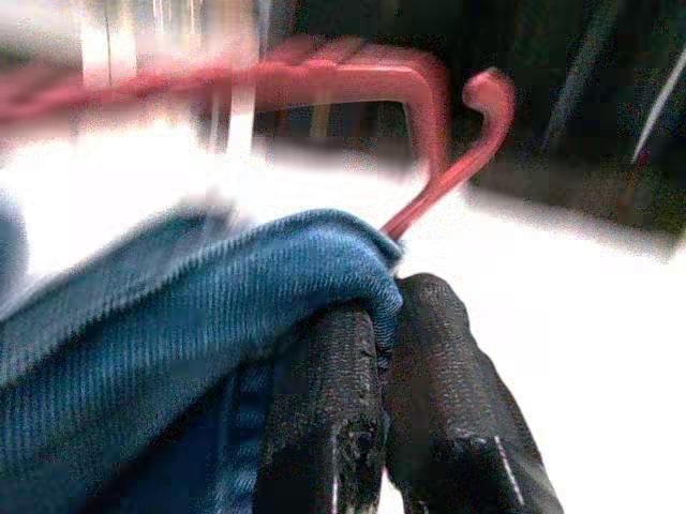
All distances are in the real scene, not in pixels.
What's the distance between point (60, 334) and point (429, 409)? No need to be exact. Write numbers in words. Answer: Six centimetres.
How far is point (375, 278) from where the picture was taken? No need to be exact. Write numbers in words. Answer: Eight centimetres.
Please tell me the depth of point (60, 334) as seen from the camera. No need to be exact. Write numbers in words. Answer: Six centimetres.
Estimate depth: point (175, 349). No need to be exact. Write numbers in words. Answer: Seven centimetres.
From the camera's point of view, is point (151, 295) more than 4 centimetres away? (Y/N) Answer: Y.
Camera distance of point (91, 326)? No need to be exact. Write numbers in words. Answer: Six centimetres.
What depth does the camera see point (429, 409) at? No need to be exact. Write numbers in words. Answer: Six centimetres.
